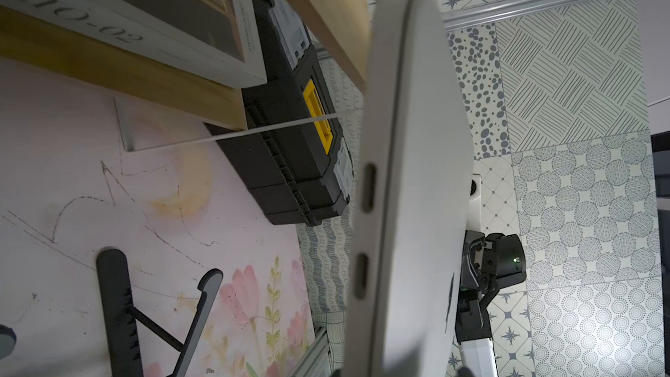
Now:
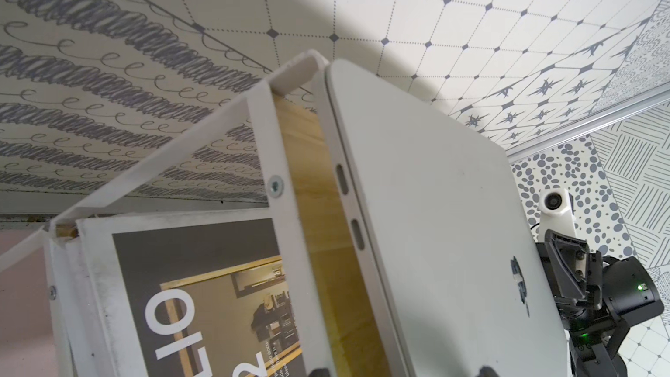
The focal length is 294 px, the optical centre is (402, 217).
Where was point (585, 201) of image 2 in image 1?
[479, 86]
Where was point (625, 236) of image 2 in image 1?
[504, 123]
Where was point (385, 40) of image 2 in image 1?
out of view
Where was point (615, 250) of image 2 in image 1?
[494, 135]
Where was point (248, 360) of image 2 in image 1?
out of view
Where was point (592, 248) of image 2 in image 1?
[477, 131]
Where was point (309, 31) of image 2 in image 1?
out of view
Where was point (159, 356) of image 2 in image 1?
out of view
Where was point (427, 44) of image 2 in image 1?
out of view
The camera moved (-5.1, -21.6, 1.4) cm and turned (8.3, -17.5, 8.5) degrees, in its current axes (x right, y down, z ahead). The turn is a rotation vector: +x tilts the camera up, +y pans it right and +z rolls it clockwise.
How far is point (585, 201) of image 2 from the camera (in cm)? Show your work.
In image 1: (479, 86)
Lens distortion: small, but non-square pixels can throw off triangulation
Depth ≈ 69.6 cm
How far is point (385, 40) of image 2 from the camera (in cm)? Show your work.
In image 1: out of view, so can't triangulate
Depth ≈ 23.7 cm
